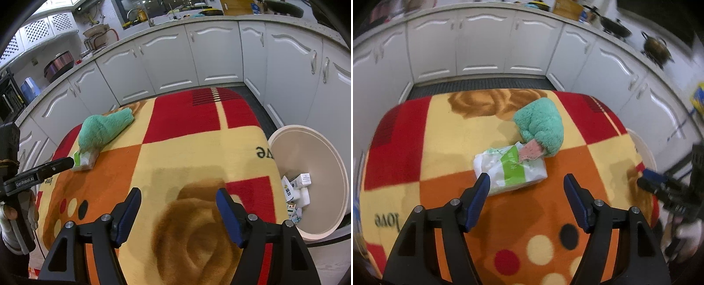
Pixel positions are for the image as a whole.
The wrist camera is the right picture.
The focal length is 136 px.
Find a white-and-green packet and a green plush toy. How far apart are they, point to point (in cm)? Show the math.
White-and-green packet: pixel (510, 170), depth ≈ 14.1 cm
Green plush toy: pixel (541, 127), depth ≈ 14.0 cm
Difference across the image ≈ 5.6 cm
Depth difference = 14.1 - 14.0 = 0.1 cm
Distance = sqrt(difference across the image^2 + depth difference^2) = sqrt(5.6^2 + 0.1^2) = 5.6 cm
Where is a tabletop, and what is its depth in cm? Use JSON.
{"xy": [419, 131], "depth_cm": 16.0}
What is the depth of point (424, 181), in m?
0.127
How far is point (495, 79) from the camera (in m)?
1.188
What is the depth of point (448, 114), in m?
0.191
